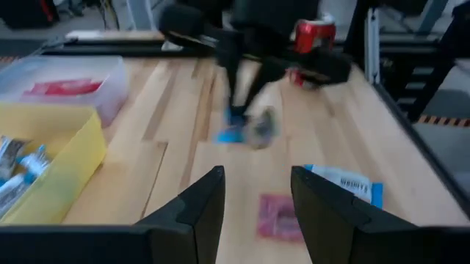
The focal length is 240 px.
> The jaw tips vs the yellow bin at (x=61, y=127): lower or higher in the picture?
lower
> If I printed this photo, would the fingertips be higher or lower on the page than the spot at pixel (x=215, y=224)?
higher
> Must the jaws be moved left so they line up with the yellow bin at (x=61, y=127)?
yes
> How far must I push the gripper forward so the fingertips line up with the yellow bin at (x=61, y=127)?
216 mm
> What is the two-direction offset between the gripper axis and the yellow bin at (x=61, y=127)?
left: 257 mm and down: 48 mm
